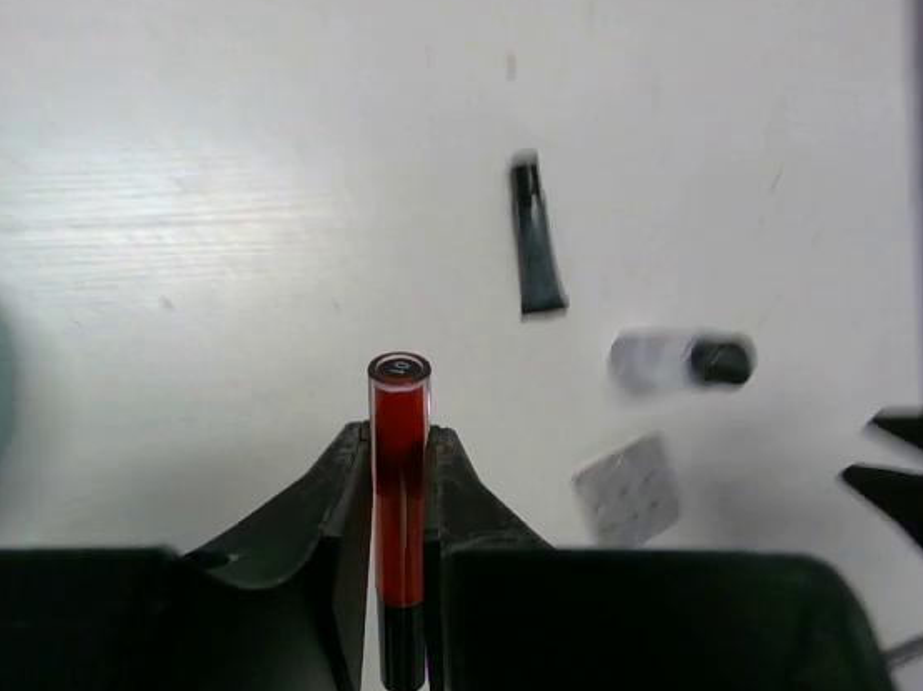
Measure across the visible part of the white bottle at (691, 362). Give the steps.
Actual size ~ 9.6 cm
Edge pixels: (610, 362), (753, 362)
Size in pixels = 753 - 610 = 143 px
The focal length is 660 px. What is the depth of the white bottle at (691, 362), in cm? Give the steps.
Distance from the camera = focal length * actual size / size in pixels = 660 * 9.6 / 143 = 44.3 cm
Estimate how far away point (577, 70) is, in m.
0.44
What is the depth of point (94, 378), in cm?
33.2
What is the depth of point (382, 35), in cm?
38.4
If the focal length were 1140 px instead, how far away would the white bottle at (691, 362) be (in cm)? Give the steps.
Distance from the camera = focal length * actual size / size in pixels = 1140 * 9.6 / 143 = 76.5 cm
